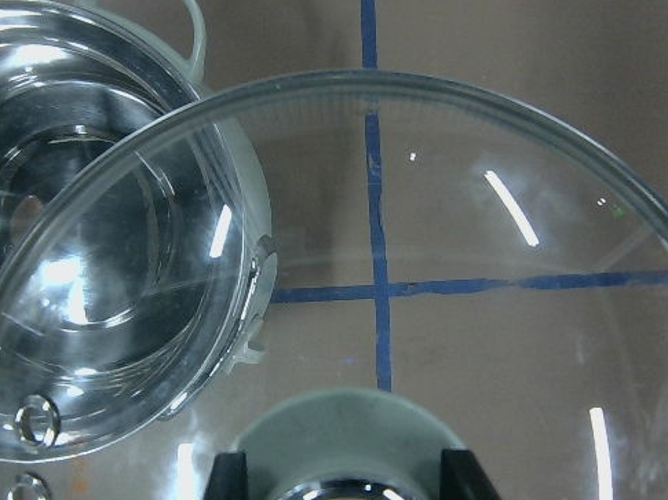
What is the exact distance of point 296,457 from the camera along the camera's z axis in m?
0.148

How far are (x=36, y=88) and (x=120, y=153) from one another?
0.628ft

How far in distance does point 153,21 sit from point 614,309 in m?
0.379

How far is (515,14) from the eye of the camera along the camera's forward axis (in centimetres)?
44.5

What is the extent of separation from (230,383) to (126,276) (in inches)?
4.77

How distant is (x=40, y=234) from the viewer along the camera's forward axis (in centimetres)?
21.5

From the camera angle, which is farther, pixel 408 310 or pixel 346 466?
pixel 408 310

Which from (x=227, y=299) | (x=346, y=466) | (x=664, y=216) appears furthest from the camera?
(x=227, y=299)

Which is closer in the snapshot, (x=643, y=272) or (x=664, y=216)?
(x=664, y=216)

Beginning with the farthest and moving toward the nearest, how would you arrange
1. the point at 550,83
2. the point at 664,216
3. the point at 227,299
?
1. the point at 550,83
2. the point at 227,299
3. the point at 664,216

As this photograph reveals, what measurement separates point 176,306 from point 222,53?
0.189 metres

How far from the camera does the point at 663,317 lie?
460mm

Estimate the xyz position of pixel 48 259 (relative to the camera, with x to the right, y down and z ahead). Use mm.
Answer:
(-102, 3, 223)

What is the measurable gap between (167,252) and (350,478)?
0.251m

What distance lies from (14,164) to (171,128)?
241 mm

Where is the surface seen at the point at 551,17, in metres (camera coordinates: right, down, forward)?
(0.147, -0.158, 0.446)

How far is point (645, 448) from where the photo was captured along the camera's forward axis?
0.466 metres

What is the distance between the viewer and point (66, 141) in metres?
0.400

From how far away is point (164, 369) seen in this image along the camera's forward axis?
0.347 metres

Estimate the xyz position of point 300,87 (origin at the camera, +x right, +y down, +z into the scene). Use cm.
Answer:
(-1.1, -5.4, 21.4)

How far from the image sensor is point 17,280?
216 millimetres

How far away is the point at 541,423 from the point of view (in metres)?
0.466
